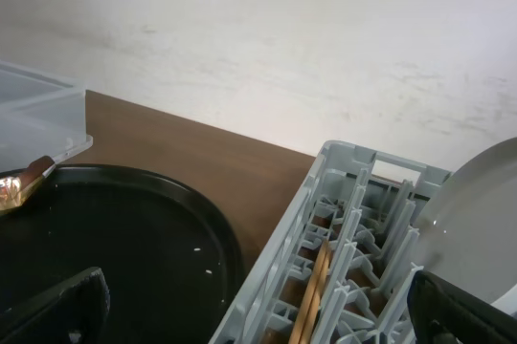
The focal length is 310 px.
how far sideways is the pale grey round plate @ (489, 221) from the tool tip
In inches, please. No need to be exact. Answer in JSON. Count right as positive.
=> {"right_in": 8}
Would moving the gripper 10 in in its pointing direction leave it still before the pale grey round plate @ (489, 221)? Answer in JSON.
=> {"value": false}
